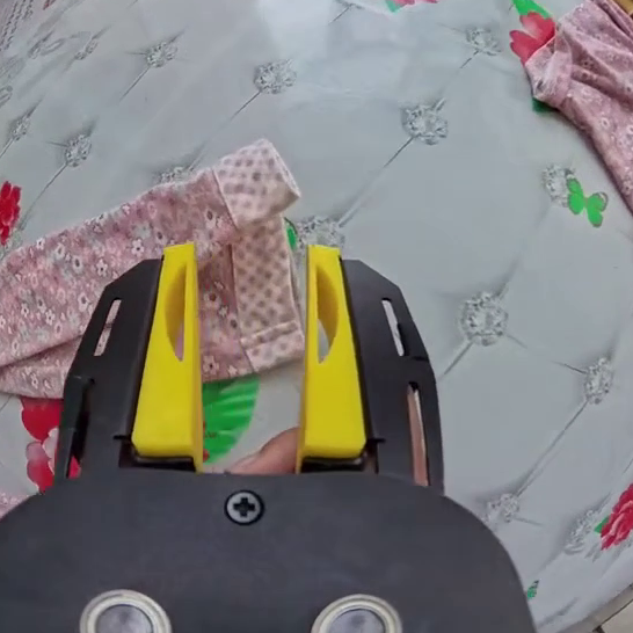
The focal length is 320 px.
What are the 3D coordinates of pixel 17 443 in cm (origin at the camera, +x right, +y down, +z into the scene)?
(-28.9, 15.0, 23.0)

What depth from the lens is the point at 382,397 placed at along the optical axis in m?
0.077

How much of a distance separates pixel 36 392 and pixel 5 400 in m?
0.066

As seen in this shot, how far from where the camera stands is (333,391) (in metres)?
0.076

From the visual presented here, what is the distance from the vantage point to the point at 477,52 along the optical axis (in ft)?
0.697

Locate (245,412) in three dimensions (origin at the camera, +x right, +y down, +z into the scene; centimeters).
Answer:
(-4.6, 6.7, 21.8)

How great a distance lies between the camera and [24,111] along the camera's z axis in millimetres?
225

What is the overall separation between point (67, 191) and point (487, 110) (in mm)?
376

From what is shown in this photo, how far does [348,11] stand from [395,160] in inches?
6.33

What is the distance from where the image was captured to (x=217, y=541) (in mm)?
45

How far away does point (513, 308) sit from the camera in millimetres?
214

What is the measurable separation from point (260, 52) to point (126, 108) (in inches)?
5.33

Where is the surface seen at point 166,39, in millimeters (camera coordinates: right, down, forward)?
(-134, -270, 218)

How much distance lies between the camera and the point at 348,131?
0.216 meters

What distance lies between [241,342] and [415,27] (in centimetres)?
30.3

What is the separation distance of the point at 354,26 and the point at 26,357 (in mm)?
427

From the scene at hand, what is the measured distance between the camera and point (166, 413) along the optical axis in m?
0.065

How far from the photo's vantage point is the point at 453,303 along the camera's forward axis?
215 mm
